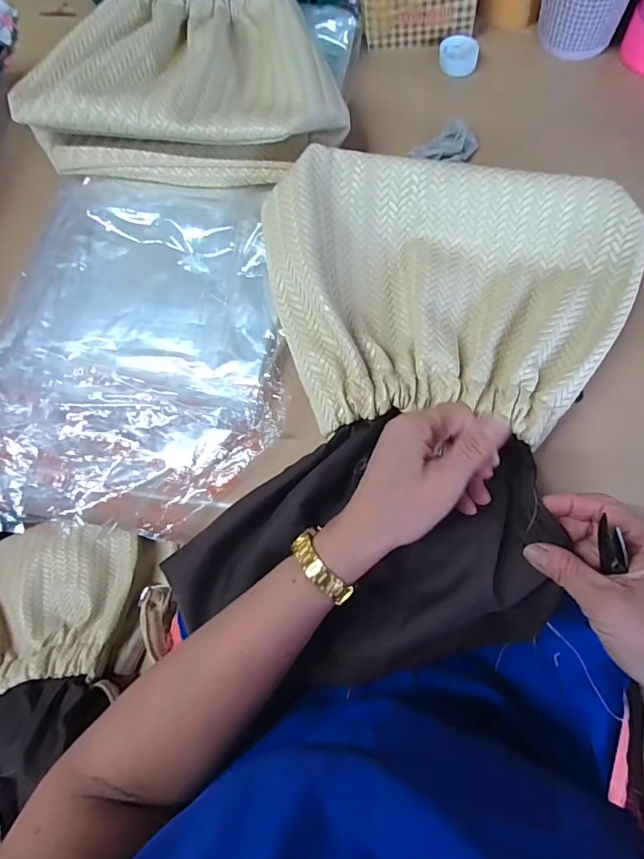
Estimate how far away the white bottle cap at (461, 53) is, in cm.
50.8
